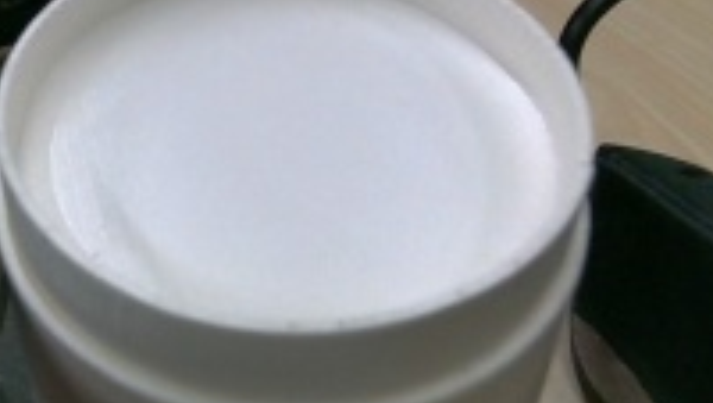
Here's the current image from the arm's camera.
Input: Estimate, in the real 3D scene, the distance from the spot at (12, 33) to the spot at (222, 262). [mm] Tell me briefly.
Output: A straight line from the spot at (12, 33) to the spot at (222, 262) would be 102mm long.
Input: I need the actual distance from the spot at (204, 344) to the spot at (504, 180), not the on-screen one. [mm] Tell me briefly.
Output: Straight-line distance, the spot at (204, 344) to the spot at (504, 180): 38mm.
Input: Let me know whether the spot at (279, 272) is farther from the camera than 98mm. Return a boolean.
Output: False
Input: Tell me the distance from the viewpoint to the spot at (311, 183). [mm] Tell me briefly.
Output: Looking through the camera, the spot at (311, 183) is about 84mm away.
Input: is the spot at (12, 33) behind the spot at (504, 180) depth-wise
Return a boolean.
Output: True
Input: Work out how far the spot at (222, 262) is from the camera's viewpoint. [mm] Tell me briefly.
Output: In camera coordinates, the spot at (222, 262) has a depth of 77mm.
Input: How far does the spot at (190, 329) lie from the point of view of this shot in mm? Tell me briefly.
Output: From the viewpoint of this photo, the spot at (190, 329) is 67mm away.
